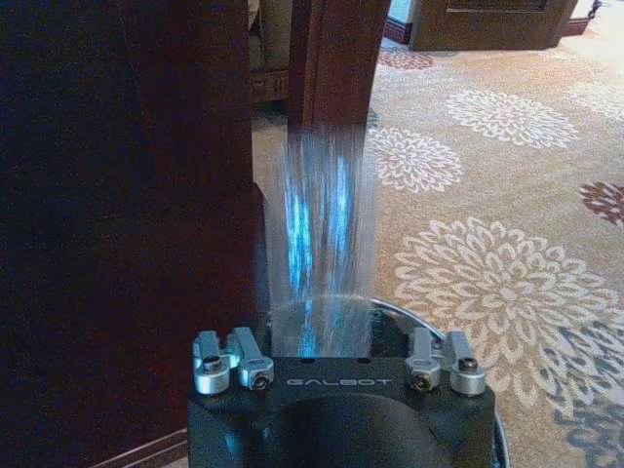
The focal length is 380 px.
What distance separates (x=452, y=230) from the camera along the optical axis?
0.84 meters

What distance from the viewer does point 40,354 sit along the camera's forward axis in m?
0.49

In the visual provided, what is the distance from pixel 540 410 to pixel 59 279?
2.449 feet

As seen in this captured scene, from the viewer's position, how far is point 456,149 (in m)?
1.10

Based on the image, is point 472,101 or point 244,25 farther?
point 472,101

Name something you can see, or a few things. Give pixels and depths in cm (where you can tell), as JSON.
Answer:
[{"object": "clear plastic bottle", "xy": [321, 245]}, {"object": "table leg", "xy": [336, 58], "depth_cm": 29.4}]

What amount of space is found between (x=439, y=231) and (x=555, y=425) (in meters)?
0.41

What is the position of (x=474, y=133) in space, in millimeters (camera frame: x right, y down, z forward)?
(520, -327, 1192)

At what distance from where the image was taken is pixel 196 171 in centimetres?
69.1

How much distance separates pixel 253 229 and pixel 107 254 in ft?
0.80

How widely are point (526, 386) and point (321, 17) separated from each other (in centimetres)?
59.4

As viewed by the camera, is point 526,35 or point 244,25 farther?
point 526,35

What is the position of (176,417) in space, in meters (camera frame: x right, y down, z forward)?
(-0.157, 0.216, 0.452)

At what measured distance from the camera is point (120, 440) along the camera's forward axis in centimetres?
42.8

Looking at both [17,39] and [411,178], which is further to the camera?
[411,178]

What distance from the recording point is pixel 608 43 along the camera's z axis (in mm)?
2118

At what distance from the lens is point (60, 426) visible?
1.421 ft

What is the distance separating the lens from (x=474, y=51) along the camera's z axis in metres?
1.84
